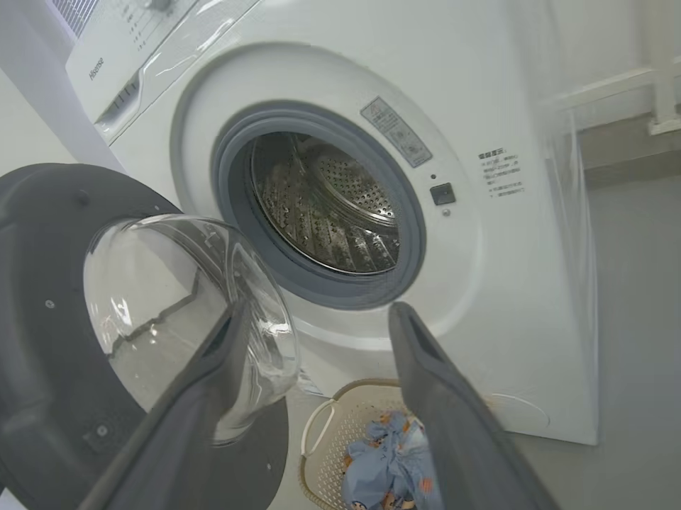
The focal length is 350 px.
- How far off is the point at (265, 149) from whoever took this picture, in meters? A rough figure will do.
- The point at (265, 149) sits about 0.62 m away.
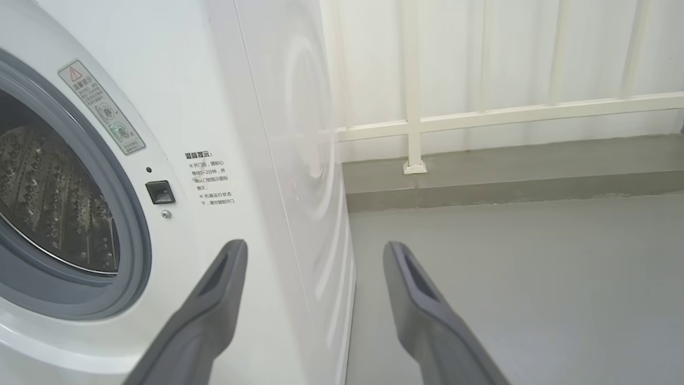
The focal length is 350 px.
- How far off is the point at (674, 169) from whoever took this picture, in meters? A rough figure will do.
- The point at (674, 169) sits about 0.98 m away.
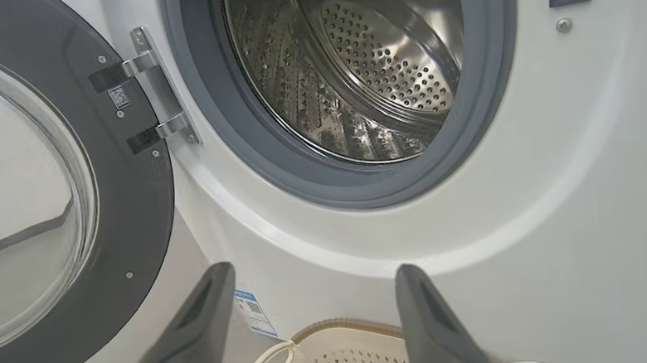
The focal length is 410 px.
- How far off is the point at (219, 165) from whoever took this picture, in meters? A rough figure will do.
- The point at (219, 165) sits about 0.50 m away.
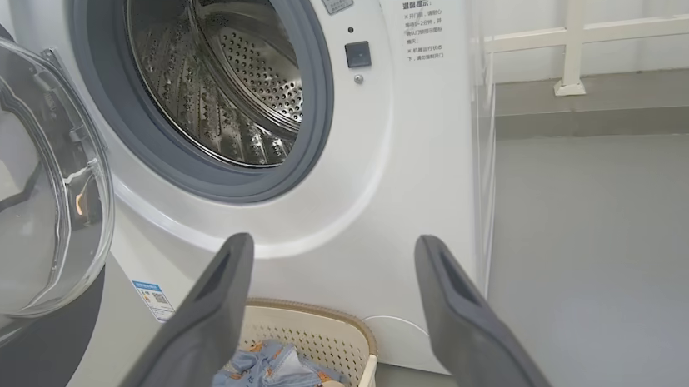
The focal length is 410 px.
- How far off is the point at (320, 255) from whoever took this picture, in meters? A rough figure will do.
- The point at (320, 255) sits about 0.50 m away.
